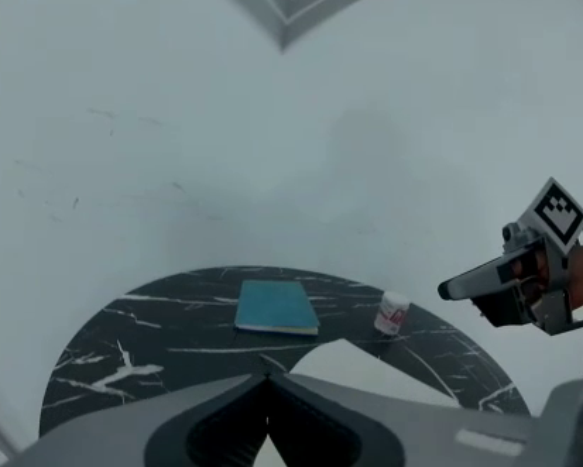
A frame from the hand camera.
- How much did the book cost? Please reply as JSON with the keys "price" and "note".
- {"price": null, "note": "The photo doesn't show what the book cost, so I can't tell."}
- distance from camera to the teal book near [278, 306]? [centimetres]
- 41.3 centimeters
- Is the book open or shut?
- The book is shut.
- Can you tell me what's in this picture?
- A closed teal book and a small white container with a red label sit on a round black marble-patterned table against a pale wall, with a gripper at the bottom edge and another mechanical device with a black-and-white marker on the right.
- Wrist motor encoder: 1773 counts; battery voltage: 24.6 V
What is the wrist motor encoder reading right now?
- The wrist motor encoder reads 1773 counts.
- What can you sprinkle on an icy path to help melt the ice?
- Salt
